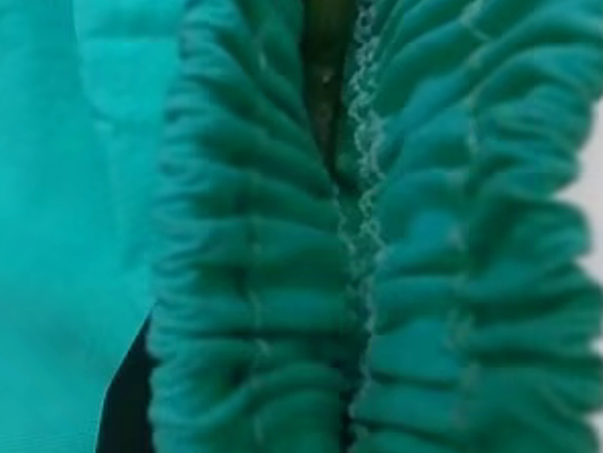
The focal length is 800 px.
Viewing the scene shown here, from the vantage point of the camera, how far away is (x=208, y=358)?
61mm

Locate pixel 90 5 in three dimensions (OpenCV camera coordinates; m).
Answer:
(-0.029, -0.030, 0.104)

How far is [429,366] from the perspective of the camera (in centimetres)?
6.7

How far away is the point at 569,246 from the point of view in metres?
0.067

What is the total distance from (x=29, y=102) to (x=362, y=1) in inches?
2.44

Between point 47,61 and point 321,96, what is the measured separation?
0.058 m

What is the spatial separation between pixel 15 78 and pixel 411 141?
73 mm

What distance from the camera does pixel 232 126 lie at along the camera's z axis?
2.52 inches

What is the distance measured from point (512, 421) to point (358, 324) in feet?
0.046

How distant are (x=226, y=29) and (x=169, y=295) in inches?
0.87

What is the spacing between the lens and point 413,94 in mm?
70

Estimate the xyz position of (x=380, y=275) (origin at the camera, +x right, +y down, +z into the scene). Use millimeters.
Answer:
(7, 4, 71)

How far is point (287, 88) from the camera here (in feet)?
0.231

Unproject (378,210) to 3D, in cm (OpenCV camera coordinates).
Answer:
(0.7, -0.2, 7.3)

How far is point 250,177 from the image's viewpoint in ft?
0.215

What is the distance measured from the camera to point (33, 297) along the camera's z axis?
11.3cm

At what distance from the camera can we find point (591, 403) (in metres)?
0.067
